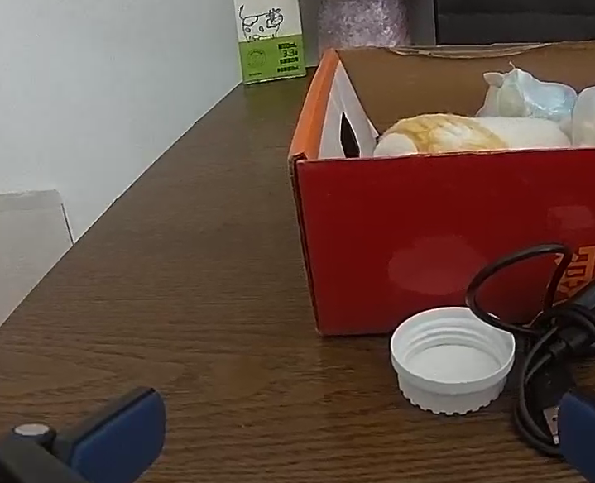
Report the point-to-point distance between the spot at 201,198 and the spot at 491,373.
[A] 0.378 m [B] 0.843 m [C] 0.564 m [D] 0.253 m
[D]

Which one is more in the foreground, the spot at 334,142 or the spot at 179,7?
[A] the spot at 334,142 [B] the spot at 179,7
[A]

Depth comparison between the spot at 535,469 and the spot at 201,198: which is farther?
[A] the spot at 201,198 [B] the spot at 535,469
[A]

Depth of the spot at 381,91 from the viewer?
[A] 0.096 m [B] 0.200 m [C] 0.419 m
[C]

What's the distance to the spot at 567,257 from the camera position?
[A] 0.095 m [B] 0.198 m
[B]

